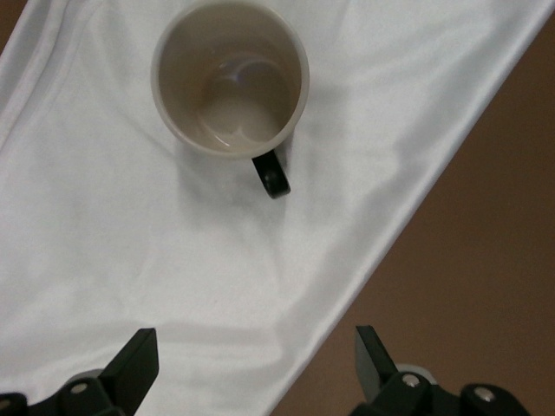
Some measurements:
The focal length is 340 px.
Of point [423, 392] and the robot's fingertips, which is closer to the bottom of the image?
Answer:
point [423, 392]
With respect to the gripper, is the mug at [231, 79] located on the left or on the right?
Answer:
left
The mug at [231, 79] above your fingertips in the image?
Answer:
yep
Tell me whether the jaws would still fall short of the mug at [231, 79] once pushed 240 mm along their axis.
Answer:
nope
